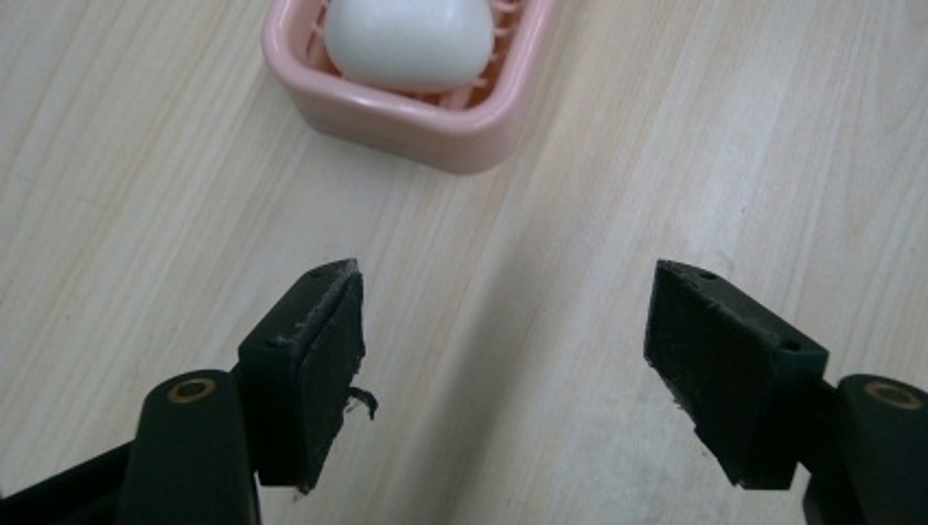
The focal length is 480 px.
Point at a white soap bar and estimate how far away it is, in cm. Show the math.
Location: (403, 44)
Opposite edges: (327, 45), (493, 45)
Apparent size = 493 − 327 = 166 px
Real size ≈ 4.9 cm
Depth = focal length × real size ÷ apparent size = 480 × 4.9 ÷ 166 = 14.2 cm
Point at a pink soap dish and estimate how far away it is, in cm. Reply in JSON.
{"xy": [451, 130], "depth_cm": 14.1}
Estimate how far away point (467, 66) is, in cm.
13.7
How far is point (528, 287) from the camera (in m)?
0.165
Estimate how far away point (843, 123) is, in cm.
17.1
